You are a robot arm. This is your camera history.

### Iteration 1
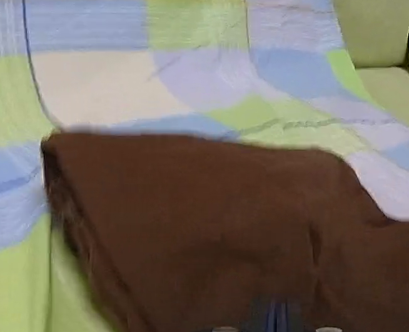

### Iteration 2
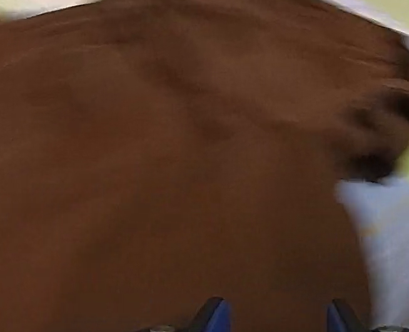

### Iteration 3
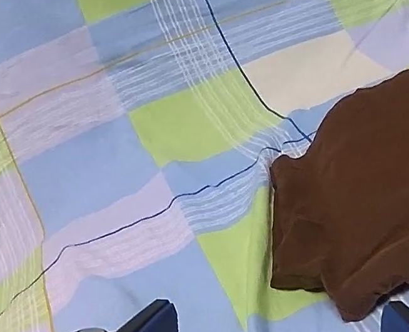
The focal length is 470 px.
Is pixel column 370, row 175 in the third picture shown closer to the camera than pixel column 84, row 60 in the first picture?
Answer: yes
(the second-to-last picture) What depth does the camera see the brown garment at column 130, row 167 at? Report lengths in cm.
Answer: 25.6
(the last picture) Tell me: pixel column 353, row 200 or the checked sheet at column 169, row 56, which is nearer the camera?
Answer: pixel column 353, row 200
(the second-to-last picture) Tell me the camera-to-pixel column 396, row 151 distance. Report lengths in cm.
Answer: 32.2
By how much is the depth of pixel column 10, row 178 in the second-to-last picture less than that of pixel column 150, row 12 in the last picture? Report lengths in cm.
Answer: 40.7
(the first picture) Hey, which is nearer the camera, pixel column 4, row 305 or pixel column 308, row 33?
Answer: pixel column 4, row 305
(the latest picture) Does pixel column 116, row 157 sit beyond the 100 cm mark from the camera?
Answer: no
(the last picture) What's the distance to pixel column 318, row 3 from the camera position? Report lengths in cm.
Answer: 66.4
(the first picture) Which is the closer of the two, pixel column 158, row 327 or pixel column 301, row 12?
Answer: pixel column 158, row 327
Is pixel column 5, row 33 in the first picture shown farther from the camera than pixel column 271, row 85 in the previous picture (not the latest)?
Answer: yes
